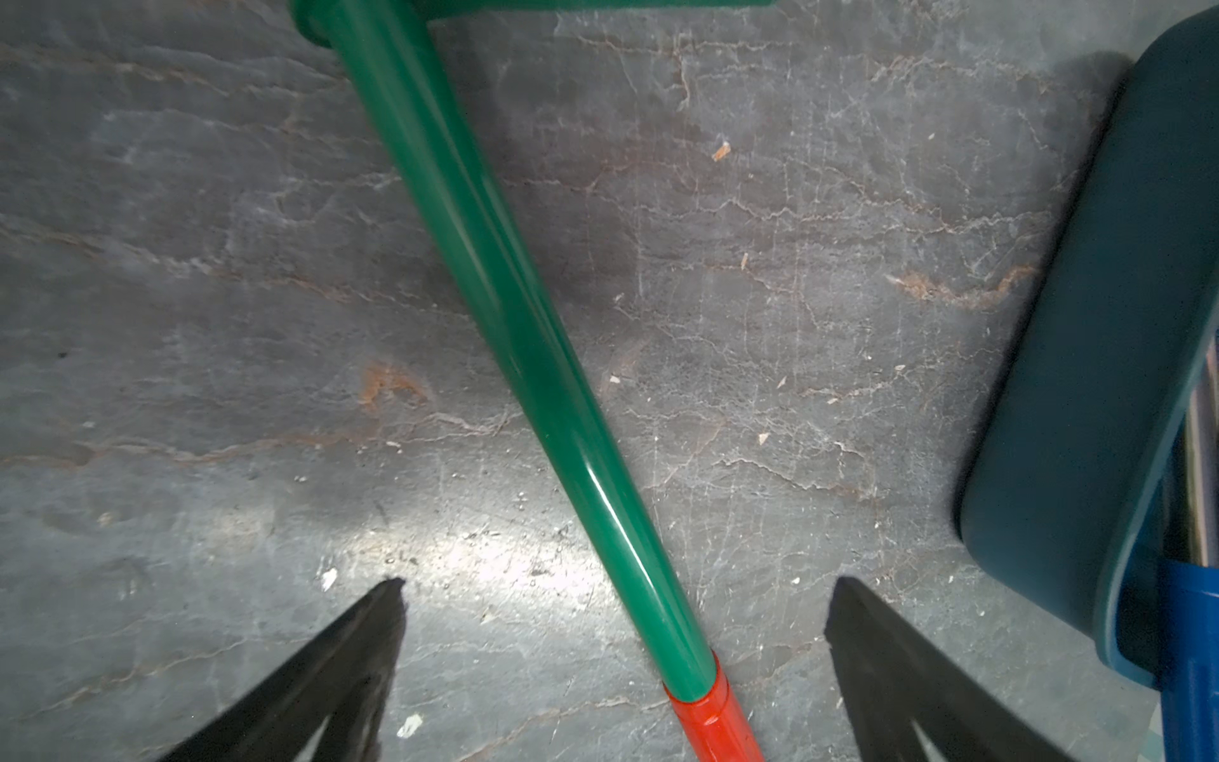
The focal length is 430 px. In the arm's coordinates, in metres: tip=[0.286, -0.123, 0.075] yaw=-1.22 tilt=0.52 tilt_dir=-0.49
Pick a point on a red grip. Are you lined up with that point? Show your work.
Red grip: at (717, 731)
Where the gripper would land: (543, 497)
Error right in the image ≈ 0.062 m
Error up in the image ≈ -0.092 m
Image right, in the arm's axes = (cos(yaw), sin(yaw)) = (cos(-1.22), sin(-1.22)) = (0.344, -0.939)
Image up, in the arm's axes = (-sin(yaw), cos(yaw)) = (0.939, 0.344)
Move = error right * image right + error up * image up = 0.062 * (0.344, -0.939) + (-0.092) * (0.939, 0.344) = (-0.065, -0.090) m
Goal = tip + move = (0.286, -0.123) + (-0.065, -0.090) = (0.221, -0.213) m
Distance to move = sqrt((-0.065)^2 + (-0.090)^2) = 0.111 m
Lined up (within 0.02 m)? 0.111 >= 0.02, so no
